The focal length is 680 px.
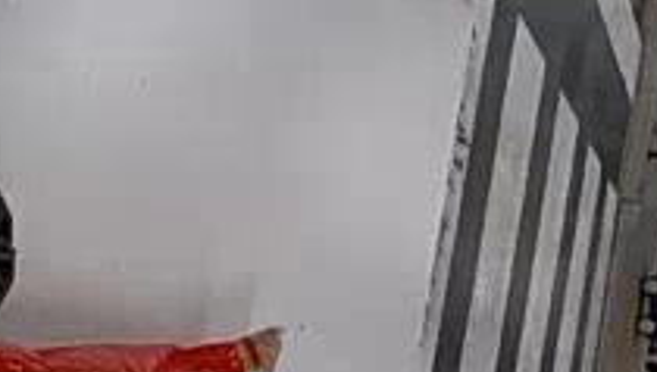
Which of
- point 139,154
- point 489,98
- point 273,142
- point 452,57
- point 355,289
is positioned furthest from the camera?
point 489,98

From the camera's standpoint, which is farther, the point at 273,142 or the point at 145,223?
the point at 273,142

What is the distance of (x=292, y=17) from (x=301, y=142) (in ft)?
0.238

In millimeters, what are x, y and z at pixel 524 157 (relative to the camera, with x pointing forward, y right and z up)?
(3613, 956, 131)

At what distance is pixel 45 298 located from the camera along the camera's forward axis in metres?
0.254

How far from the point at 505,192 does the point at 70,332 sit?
3248 mm

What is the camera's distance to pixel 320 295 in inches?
17.60

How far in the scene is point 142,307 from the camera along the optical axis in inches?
11.92

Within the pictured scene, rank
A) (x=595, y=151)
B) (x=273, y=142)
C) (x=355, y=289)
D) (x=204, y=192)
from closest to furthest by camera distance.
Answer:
(x=204, y=192) → (x=273, y=142) → (x=355, y=289) → (x=595, y=151)

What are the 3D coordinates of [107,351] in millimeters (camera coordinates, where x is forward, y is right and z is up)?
(246, -84, -63)

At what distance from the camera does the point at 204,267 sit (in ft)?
1.122

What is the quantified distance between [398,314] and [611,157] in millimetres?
5576

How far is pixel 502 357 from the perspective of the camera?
3.569m

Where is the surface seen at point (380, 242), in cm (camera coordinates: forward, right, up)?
(51.6, 3.6, -4.3)

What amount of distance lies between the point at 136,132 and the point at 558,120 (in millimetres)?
4125

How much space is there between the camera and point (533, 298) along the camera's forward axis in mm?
4003

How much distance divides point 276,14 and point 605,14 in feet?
16.808

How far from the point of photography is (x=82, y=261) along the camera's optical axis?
0.271 m

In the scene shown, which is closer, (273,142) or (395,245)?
(273,142)

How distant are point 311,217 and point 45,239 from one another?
0.204 meters

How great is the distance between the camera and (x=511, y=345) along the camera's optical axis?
12.154 ft

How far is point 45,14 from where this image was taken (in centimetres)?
25.3

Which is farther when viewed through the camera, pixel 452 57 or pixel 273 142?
pixel 452 57
